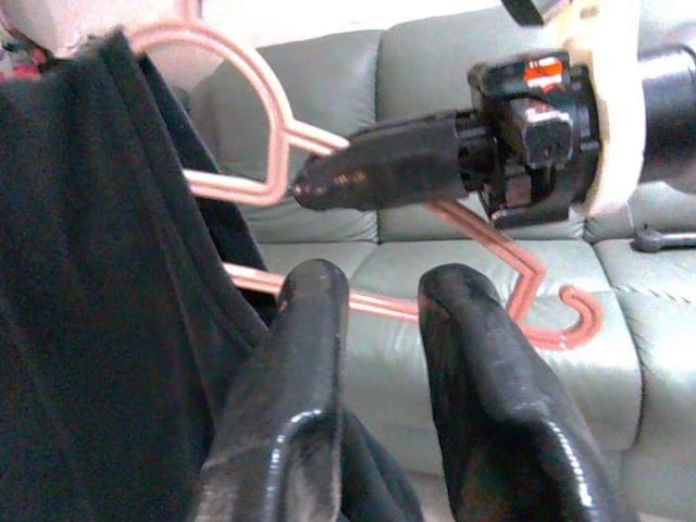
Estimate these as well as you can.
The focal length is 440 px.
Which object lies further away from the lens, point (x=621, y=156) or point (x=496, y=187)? Point (x=496, y=187)
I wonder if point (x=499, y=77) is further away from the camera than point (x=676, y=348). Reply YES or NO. NO
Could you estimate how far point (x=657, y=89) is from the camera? About 0.143m
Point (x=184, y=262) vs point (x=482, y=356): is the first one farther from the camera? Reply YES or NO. YES
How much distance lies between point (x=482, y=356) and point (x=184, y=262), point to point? About 0.116m
